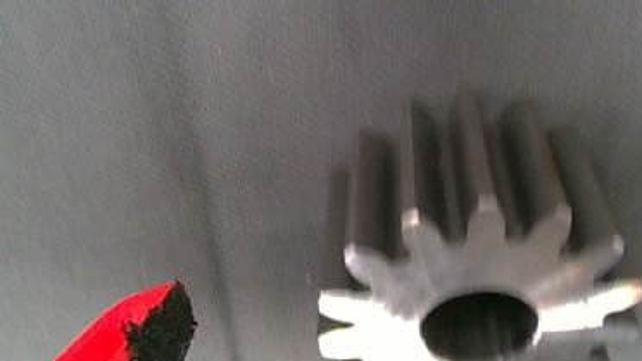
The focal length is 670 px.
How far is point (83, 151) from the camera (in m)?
0.095
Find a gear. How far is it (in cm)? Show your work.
Position in the image: (475, 247)
Edges: (318, 284), (615, 229)
Size in pixels = √((615 - 318)² + (284 - 229)²) = 302 px
Actual size ≈ 3.6 cm
Depth = focal length × actual size / size in pixels = 670 × 3.6 / 302 = 8.0 cm
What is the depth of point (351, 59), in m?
0.088
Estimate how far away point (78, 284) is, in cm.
11.0
